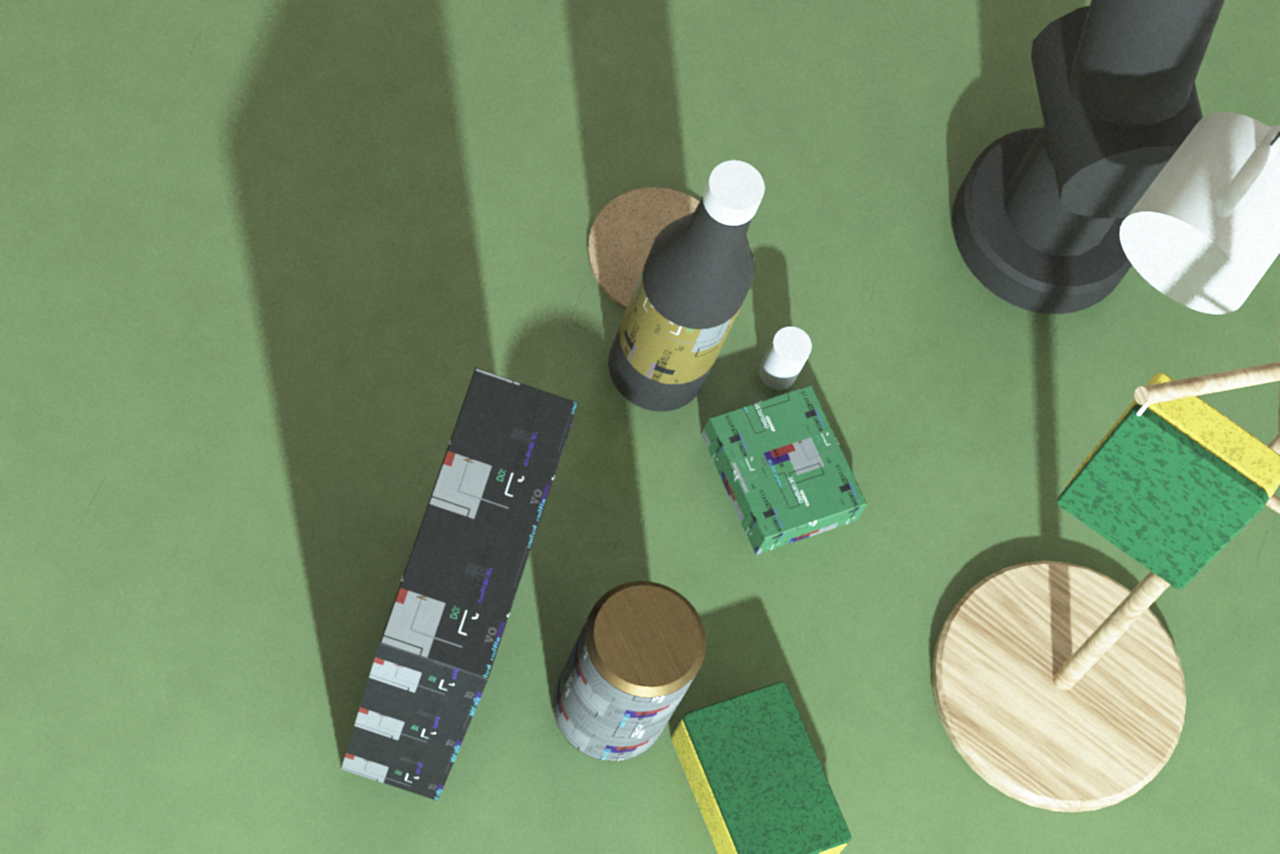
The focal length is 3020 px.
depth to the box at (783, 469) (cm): 178
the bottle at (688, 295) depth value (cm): 168
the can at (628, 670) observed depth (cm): 161
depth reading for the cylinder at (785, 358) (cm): 179
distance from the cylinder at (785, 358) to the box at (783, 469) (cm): 7
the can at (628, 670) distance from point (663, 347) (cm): 22
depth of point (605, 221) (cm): 185
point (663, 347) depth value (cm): 173
